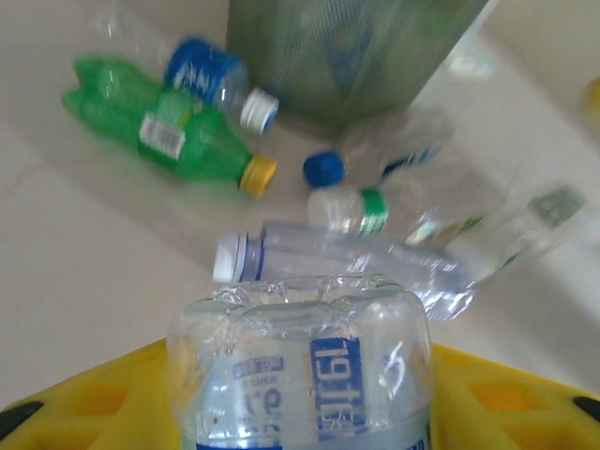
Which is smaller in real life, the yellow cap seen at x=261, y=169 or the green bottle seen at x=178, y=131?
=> yellow cap
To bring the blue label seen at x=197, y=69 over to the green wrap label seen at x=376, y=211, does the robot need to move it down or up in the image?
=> down
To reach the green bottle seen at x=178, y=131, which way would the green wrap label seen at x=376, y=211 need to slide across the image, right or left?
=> left
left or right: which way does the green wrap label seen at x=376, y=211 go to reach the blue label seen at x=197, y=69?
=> left
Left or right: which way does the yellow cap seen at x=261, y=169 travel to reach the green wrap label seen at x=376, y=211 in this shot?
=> right
